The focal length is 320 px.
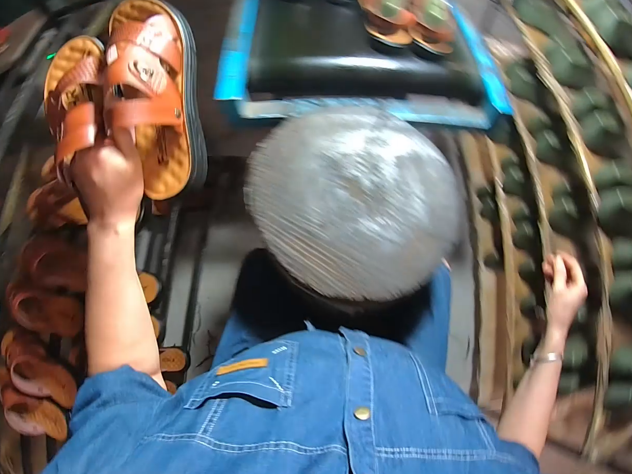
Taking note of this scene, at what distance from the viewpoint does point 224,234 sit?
44.77 inches

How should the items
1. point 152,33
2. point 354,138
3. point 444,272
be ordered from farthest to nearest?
point 444,272, point 354,138, point 152,33

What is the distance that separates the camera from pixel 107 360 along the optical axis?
0.970 feet

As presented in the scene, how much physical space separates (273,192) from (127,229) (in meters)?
0.263

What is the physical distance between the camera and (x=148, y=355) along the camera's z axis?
334mm

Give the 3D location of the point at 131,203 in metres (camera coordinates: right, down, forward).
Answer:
(-0.191, -0.034, 0.293)

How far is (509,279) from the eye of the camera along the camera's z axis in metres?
0.850

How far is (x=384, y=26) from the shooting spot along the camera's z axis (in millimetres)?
576

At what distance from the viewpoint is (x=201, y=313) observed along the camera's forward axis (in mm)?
1126

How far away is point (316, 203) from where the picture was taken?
1.686ft

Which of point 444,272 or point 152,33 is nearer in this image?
point 152,33

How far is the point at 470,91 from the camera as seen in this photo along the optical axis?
59.5 centimetres

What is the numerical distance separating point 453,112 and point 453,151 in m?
0.826

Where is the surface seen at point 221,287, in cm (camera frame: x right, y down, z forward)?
(-34.5, 18.8, 113.5)

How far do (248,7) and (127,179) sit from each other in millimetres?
622

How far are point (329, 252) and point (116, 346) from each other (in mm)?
326

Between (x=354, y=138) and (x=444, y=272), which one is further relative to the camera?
(x=444, y=272)

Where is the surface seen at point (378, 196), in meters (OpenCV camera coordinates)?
(0.103, -0.065, 0.513)

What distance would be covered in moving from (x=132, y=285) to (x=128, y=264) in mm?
26

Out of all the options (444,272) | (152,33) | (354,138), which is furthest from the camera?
(444,272)

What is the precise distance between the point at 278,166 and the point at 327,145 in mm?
94

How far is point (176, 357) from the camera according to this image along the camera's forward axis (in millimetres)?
953
